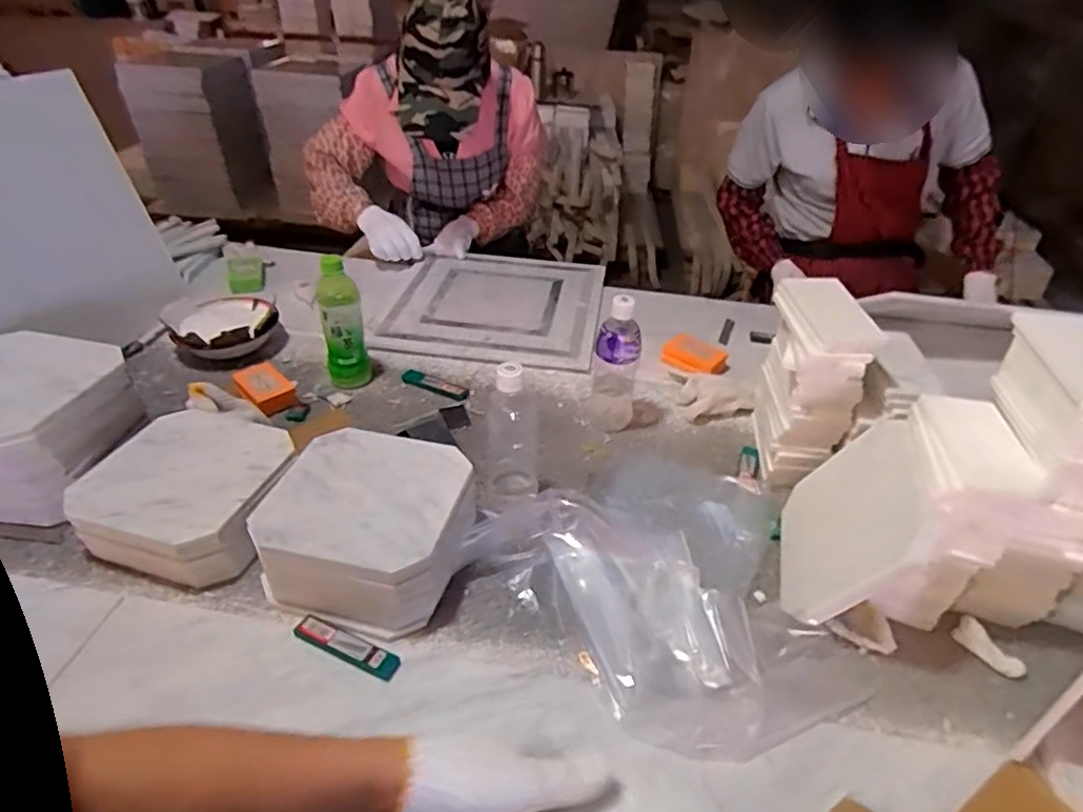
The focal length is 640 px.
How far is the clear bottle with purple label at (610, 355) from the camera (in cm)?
93.1
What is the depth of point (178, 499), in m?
0.75
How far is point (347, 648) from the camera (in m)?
0.65
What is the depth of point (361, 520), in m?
0.69
